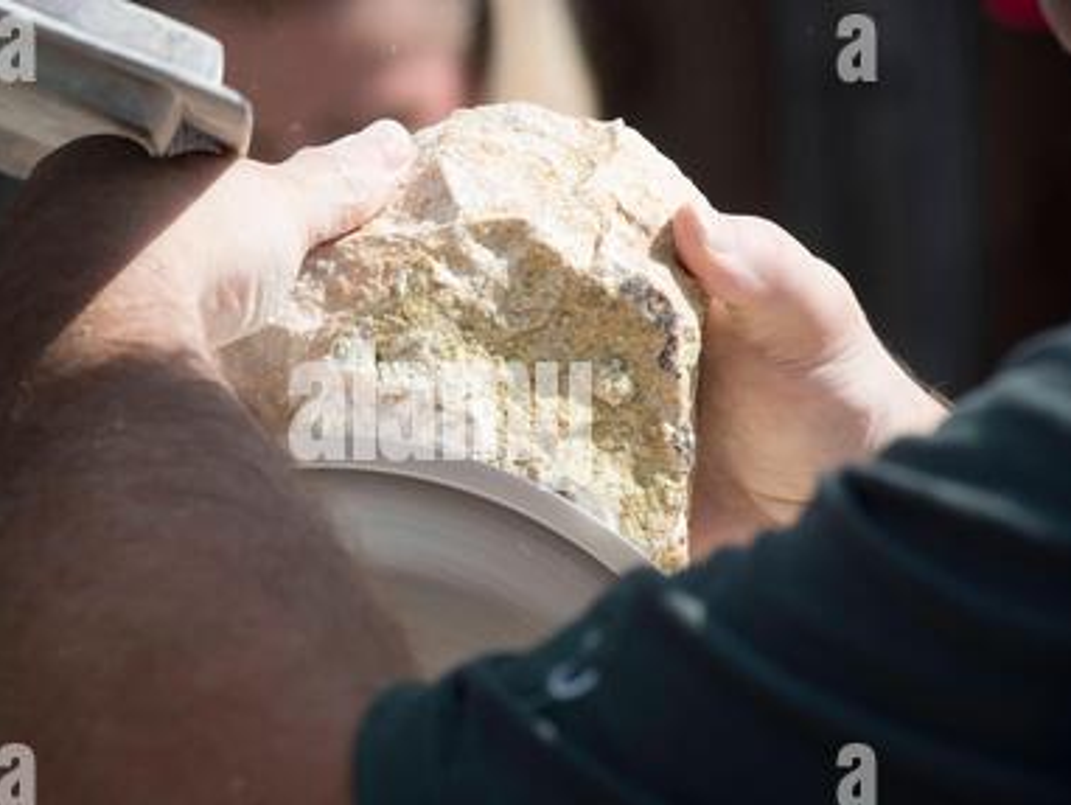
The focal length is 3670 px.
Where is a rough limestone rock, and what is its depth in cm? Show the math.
Location: (514, 307)
Edges: (307, 267), (693, 363)
Apparent size = sqrt((693 - 307)**2 + (363 - 267)**2) = 398 px
Physical size ~ 16.1 cm
Distance from the camera = focal length * physical size / apparent size = 3670 * 16.1 / 398 = 148.5 cm
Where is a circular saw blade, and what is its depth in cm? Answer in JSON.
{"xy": [413, 559], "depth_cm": 135.6}
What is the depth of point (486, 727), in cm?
109.9
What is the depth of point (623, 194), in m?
1.515
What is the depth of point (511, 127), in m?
1.548
